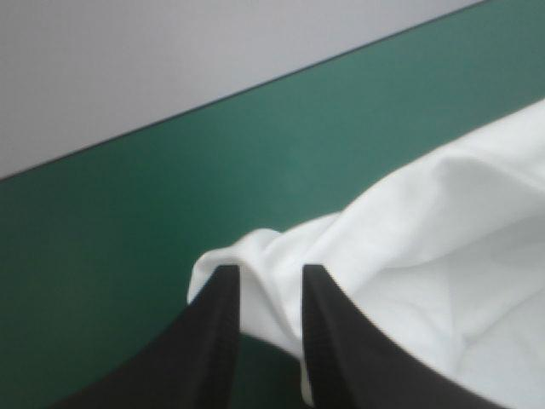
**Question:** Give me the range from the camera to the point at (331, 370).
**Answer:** 3.0 inches

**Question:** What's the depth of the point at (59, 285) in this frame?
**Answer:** 10.0 inches

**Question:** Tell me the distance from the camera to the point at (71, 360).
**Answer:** 9.1 inches

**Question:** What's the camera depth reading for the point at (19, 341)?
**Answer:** 9.5 inches

